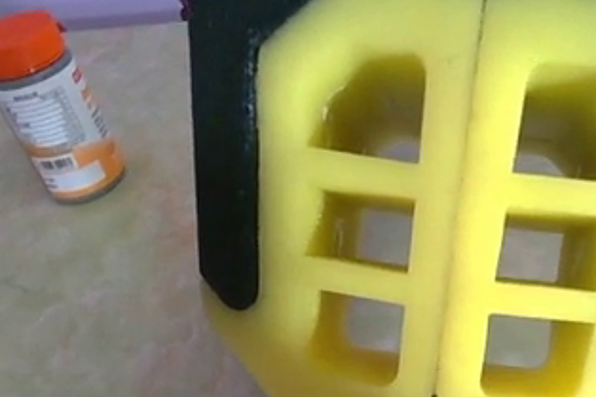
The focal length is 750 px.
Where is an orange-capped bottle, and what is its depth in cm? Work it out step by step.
Position in the image: (25, 63)
Edges: (11, 125), (86, 88)
Size in pixels = √((86 - 11)² + (125 - 88)²) = 84 px
True size ≈ 4.9 cm
Depth = focal length × true size / size in pixels = 750 × 4.9 / 84 = 43.8 cm
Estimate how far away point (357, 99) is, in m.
0.077
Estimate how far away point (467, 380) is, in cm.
7.8
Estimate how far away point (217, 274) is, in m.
0.076
